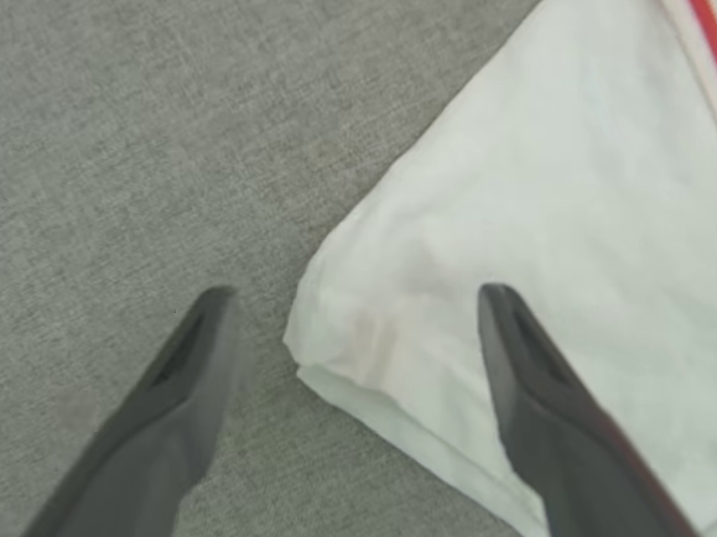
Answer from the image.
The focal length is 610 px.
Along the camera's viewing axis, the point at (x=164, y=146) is 6 in out.
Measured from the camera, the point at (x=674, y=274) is 6 in away.
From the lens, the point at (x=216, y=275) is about 6 in away.
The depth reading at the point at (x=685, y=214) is 5 in.
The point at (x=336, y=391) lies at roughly 6 in from the camera.
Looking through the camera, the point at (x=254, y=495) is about 6 in away.
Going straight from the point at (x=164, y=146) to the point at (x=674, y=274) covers 5 in.
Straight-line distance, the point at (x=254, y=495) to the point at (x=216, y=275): 2 in.
